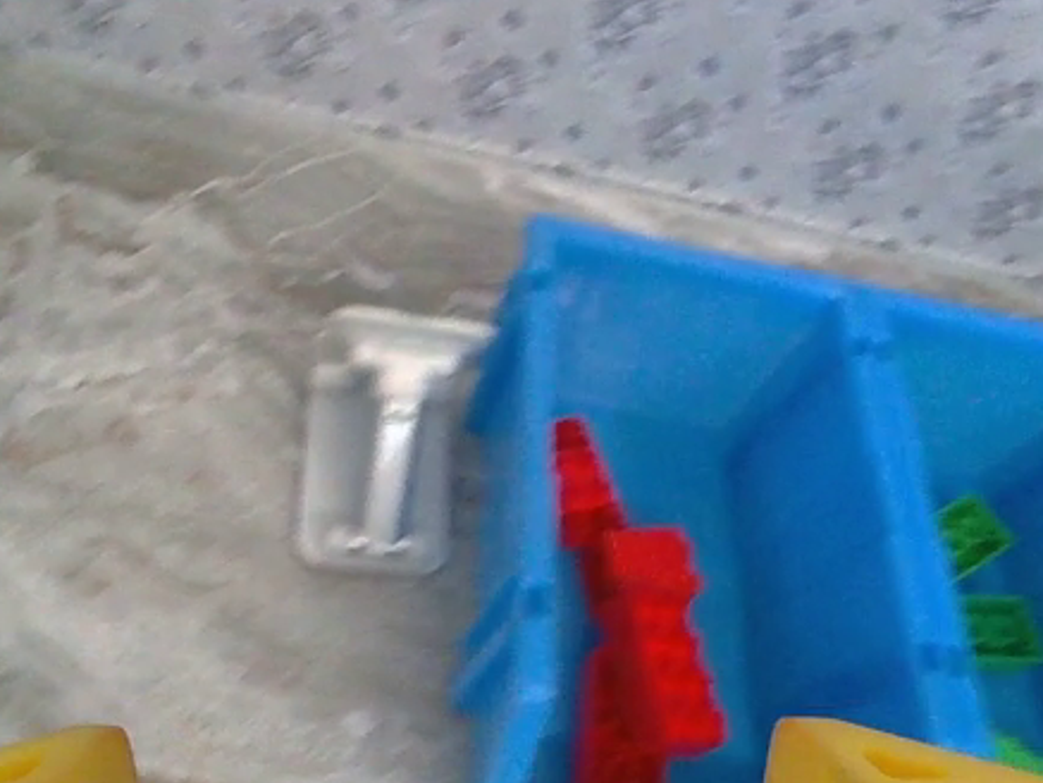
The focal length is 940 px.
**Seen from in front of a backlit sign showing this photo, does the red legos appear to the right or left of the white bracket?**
right

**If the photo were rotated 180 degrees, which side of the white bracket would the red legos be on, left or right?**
left

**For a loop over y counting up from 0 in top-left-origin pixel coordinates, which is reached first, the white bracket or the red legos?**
the white bracket

